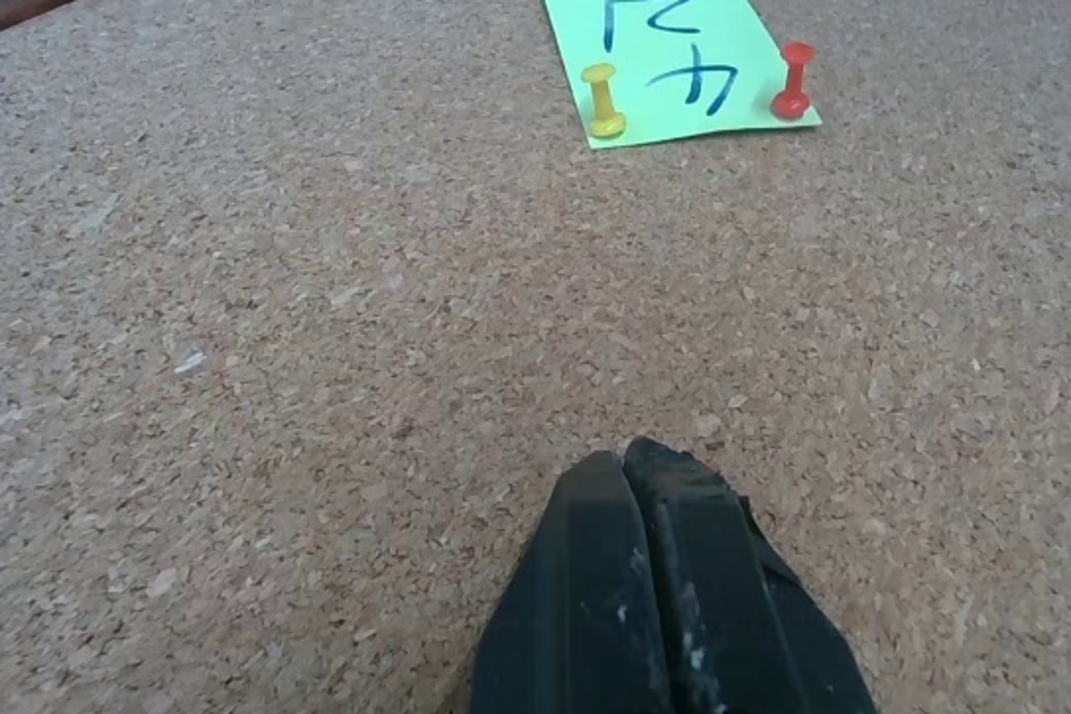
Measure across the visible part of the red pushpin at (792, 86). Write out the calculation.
Real size: about 1.5 cm
Edges: (790, 119), (796, 43)
Size in pixels = sqrt((796 - 790)^2 + (119 - 43)^2) = 76 px
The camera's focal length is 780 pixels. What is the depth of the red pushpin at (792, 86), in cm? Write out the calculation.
Depth = focal length * real size / size in pixels = 780 * 1.5 / 76 = 15.4 cm
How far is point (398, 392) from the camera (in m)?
0.11
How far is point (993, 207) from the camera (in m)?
0.15
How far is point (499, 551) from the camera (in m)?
0.10
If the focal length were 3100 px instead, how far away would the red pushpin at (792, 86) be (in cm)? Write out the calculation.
Depth = focal length * real size / size in pixels = 3100 * 1.5 / 76 = 61.2 cm
